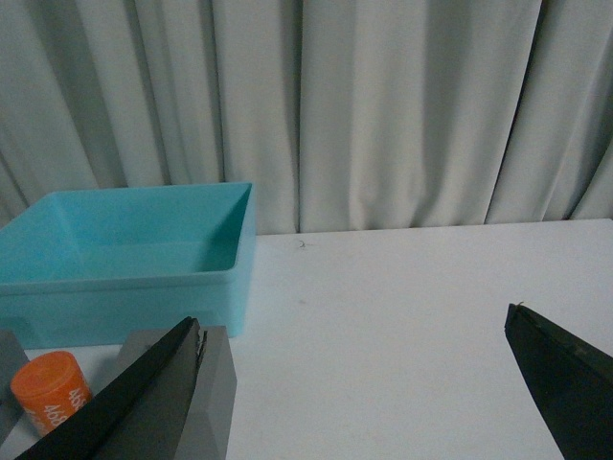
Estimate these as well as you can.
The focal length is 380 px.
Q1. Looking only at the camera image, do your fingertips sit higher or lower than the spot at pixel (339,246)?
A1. lower

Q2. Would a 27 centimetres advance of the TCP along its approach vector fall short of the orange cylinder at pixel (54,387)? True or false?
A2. false

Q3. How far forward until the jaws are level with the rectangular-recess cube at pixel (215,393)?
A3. about 12.2 centimetres

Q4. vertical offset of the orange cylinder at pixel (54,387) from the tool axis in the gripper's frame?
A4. down: 18.9 centimetres

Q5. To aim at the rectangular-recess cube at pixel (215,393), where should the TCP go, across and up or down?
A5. left: 8.1 centimetres, down: 19.1 centimetres

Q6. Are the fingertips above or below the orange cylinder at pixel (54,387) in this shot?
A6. above

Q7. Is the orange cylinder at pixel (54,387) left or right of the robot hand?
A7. left

